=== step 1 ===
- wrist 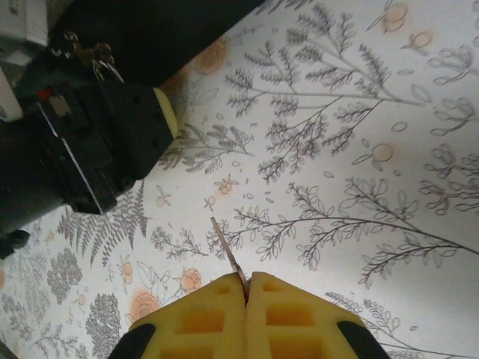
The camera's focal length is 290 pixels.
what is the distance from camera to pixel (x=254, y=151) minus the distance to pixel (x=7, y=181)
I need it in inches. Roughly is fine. ~2 in
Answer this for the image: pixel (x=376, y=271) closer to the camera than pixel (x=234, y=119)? yes
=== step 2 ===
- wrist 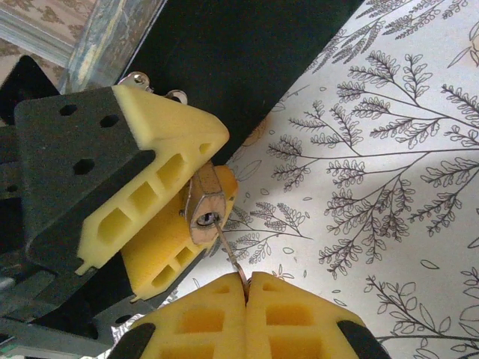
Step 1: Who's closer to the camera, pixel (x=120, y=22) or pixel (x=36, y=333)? pixel (x=120, y=22)
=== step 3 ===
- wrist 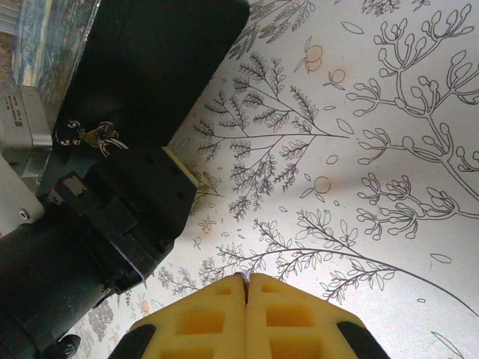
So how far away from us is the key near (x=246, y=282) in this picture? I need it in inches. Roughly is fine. ~3 in
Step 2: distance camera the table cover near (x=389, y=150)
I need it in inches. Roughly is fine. ~5 in
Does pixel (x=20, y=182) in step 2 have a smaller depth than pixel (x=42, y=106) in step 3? yes
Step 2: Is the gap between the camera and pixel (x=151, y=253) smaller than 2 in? no
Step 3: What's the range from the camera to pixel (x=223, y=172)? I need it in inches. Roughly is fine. ~8 in
